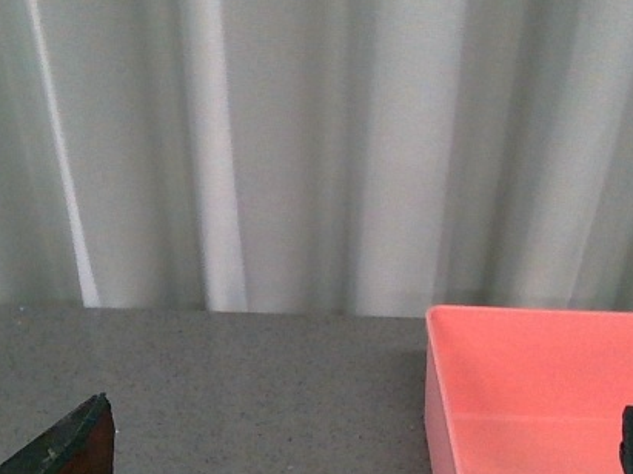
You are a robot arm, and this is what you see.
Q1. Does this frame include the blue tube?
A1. No.

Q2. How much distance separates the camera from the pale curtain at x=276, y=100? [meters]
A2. I'd say 0.583 metres.

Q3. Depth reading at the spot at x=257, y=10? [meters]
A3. Its depth is about 0.539 metres.

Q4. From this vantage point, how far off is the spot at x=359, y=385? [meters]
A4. I'd say 0.569 metres.

